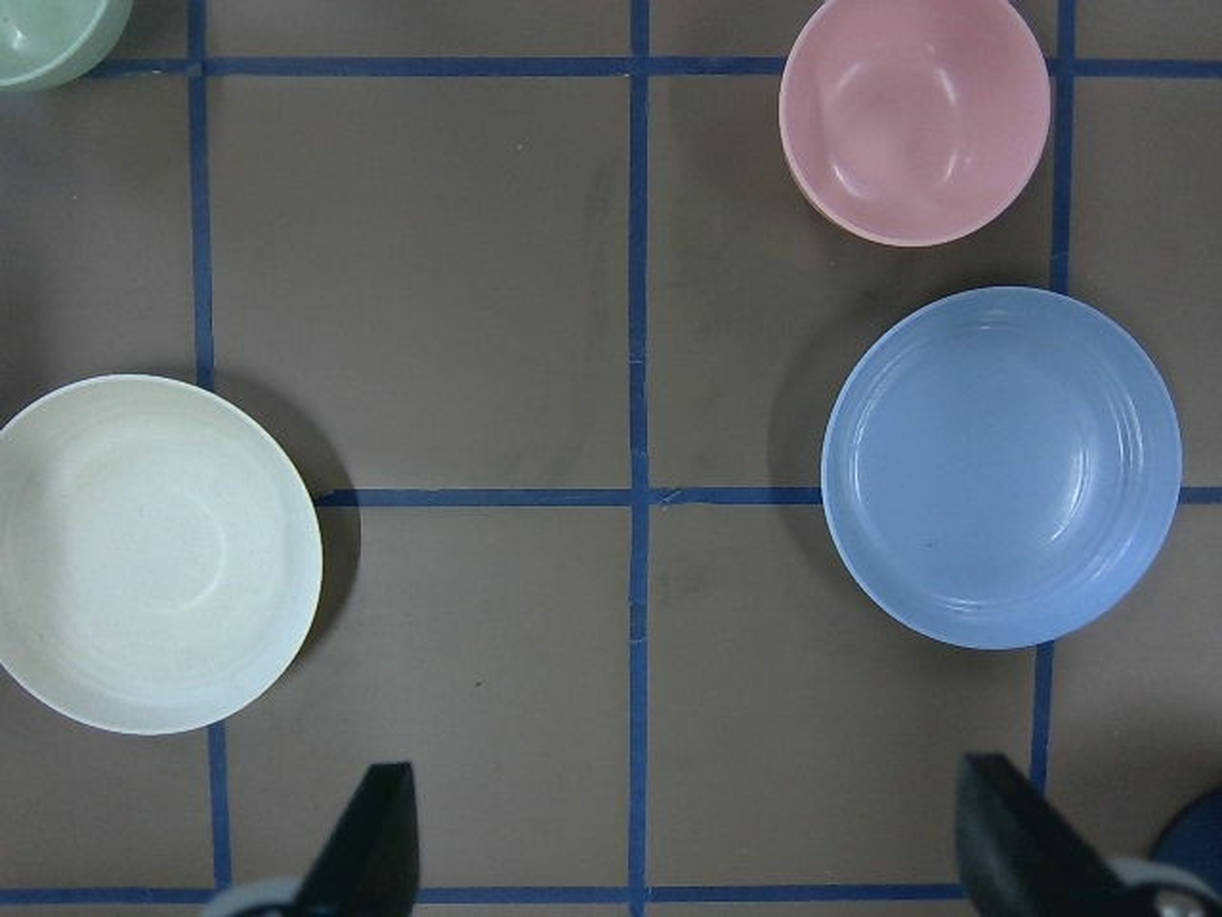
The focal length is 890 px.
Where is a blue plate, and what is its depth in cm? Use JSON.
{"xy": [1003, 459], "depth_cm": 50.9}
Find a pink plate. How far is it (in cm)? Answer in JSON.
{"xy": [913, 100], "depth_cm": 48.7}
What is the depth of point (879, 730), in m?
0.525
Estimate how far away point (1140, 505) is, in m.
0.498
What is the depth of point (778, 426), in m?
0.510
